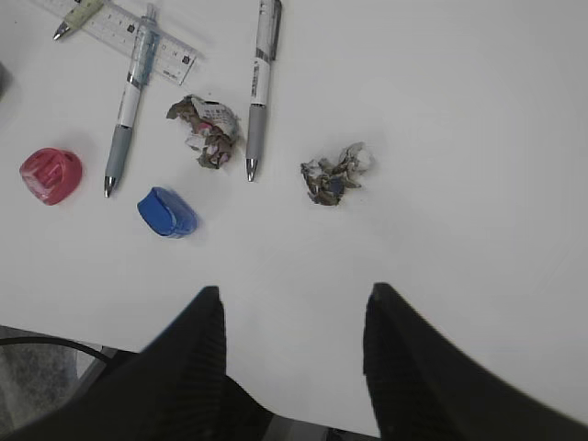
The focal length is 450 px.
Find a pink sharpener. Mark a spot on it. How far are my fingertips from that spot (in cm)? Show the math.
Where the fingertips would meet: pixel (291, 297), depth ≈ 12.1 cm
Pink sharpener: pixel (51, 170), depth ≈ 34.4 cm
Forward = object depth − fingertip depth = 34.4 − 12.1 = 22.3 cm
Right of the fingertips ≈ -18.3 cm
Down from the fingertips ≈ -5.0 cm
Total distance = √(forward² + right² + down²) = √(22.3² + (-18.3)² + (-5.0)²) = 29.3 cm
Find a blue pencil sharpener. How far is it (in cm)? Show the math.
Pixel: (163, 210)
Edge pixels: (148, 195), (187, 234)
Size in pixels = √((187 − 148)² + (234 − 195)²) = 55 px
Real size ≈ 3.9 cm
Distance = focal length × real size ÷ size in pixels = 450 × 3.9 ÷ 55 = 31.9 cm
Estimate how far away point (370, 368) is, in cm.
11.2
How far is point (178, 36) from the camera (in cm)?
34.6
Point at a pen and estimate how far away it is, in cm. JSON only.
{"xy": [260, 89], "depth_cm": 32.5}
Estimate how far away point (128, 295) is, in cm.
34.9
